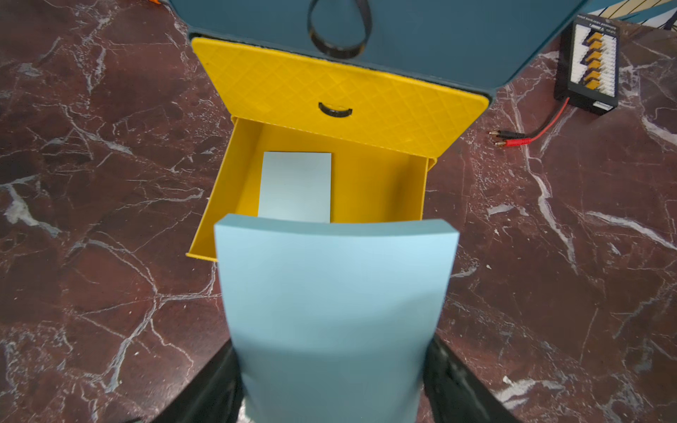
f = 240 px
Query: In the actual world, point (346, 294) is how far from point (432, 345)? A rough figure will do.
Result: 4 centimeters
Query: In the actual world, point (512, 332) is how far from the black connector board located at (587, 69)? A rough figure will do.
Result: 35 centimeters
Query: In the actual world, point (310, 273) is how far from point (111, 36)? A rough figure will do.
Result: 46 centimeters
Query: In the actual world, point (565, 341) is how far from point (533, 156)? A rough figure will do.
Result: 20 centimeters
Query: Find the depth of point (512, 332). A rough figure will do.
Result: 24 centimeters
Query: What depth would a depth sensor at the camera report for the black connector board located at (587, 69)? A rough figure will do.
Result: 32 centimeters
